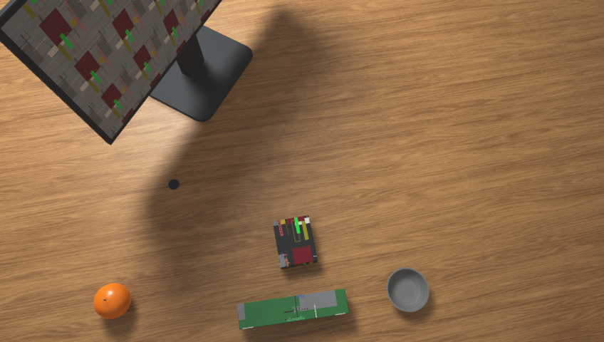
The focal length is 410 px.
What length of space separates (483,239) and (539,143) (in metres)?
0.265

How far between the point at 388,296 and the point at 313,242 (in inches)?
6.80

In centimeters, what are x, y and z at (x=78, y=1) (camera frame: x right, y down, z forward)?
(-29.6, -22.4, 54.8)

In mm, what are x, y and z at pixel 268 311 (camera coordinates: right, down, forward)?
(-60, 254, 747)

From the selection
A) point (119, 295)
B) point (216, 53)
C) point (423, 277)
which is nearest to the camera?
point (119, 295)

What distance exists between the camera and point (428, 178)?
2.892ft

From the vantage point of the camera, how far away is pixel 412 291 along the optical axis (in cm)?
79.8

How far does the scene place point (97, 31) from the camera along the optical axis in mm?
603

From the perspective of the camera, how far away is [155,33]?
728 millimetres

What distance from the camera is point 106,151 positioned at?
2.905 ft

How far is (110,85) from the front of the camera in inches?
26.97

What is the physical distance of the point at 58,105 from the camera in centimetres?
91.9

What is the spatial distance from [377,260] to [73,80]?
615mm

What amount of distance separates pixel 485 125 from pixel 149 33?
0.720m

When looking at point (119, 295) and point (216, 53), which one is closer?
point (119, 295)

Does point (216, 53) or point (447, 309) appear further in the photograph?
point (216, 53)

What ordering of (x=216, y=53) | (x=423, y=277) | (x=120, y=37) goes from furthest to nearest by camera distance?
(x=216, y=53), (x=423, y=277), (x=120, y=37)

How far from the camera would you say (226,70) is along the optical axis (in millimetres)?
948

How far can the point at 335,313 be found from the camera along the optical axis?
74.8 centimetres

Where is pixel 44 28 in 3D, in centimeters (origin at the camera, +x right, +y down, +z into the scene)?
(-32.4, -18.0, 52.0)

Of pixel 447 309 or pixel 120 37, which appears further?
pixel 447 309

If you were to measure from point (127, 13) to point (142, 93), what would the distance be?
17.0cm

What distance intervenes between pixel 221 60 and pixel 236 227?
0.394m
